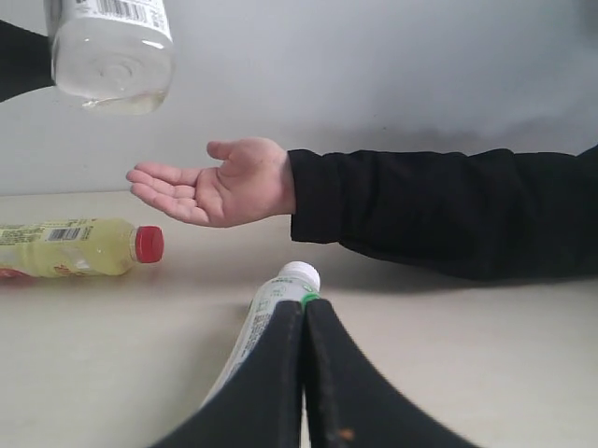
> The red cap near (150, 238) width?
Around 3.1 cm, I'd say.
